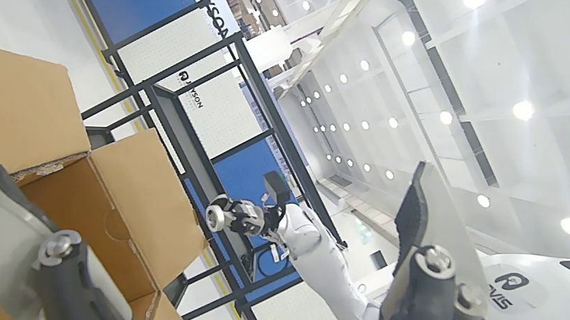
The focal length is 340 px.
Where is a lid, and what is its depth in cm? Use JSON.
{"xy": [137, 175], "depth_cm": 51.4}
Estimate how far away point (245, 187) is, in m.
3.287
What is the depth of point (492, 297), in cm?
37.1
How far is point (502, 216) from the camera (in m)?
6.037
